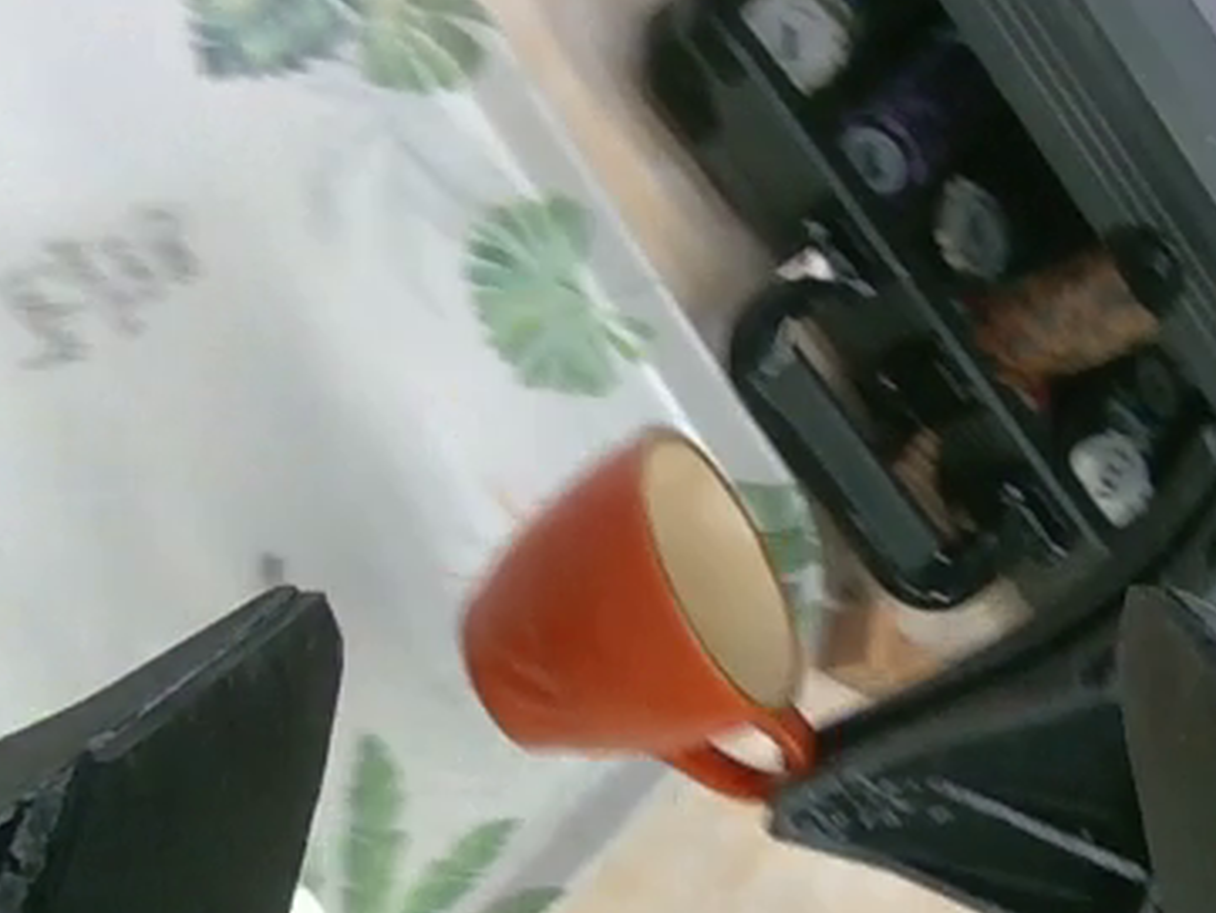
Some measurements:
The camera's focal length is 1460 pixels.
Question: Can you estimate how wide the orange mug at (624, 621) actually is in millimeters?
Answer: 68

